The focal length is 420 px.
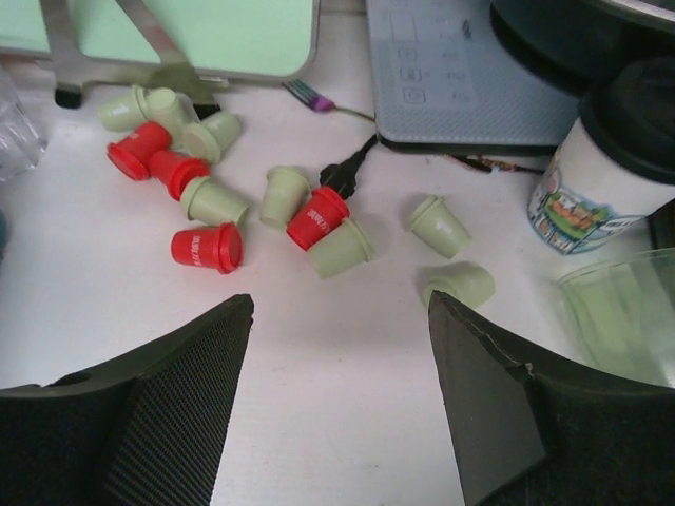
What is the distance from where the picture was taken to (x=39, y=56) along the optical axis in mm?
334

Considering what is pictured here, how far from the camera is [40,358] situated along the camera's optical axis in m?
0.268

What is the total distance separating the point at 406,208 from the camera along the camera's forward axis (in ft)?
1.106

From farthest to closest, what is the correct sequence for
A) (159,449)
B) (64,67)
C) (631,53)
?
(64,67) > (631,53) > (159,449)

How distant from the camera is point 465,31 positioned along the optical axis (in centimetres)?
36.7

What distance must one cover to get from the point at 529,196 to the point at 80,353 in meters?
0.360

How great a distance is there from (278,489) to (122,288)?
0.173 m

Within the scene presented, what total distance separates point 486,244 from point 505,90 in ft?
0.420

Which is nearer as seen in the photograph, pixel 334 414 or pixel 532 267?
pixel 334 414

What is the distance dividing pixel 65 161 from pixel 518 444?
39.3cm

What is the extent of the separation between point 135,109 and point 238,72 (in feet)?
0.302

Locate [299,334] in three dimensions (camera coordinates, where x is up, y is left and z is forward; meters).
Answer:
(-0.054, 0.028, 0.282)

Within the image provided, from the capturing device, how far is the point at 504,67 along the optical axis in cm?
34.7

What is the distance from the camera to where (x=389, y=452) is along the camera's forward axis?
0.250 metres

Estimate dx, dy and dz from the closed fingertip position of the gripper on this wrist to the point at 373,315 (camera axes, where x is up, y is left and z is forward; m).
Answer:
(-0.024, -0.029, 0.143)

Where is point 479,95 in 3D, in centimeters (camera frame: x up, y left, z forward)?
(12.9, -11.2, 33.2)

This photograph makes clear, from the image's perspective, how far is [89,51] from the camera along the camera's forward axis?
0.328 meters

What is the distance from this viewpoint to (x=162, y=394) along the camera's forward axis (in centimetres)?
8.0

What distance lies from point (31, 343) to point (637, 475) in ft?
1.083

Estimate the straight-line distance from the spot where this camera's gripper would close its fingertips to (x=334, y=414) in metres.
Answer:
0.137

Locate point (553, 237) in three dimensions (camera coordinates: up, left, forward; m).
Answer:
(0.014, -0.164, 0.319)

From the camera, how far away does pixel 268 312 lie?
289 millimetres

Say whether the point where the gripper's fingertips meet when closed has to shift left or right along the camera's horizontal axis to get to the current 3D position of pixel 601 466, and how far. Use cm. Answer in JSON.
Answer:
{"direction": "right", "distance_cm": 4.1}

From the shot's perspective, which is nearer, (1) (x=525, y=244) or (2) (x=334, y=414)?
(2) (x=334, y=414)

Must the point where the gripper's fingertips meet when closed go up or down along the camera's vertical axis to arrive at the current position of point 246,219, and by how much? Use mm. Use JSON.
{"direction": "up", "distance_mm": 46}

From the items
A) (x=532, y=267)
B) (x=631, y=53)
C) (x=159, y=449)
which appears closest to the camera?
(x=159, y=449)
